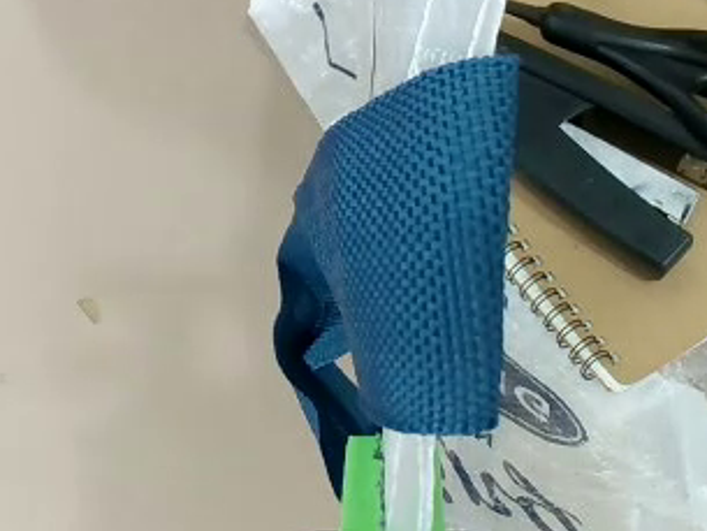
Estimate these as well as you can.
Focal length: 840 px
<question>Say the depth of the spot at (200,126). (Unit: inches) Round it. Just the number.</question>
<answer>14</answer>
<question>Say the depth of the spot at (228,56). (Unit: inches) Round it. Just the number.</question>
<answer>14</answer>
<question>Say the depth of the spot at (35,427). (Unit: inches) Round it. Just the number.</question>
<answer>14</answer>
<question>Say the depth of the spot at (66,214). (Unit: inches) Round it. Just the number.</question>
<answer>14</answer>
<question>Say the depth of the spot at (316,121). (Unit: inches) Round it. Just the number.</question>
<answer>14</answer>
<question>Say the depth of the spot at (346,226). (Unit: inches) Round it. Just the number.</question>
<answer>4</answer>
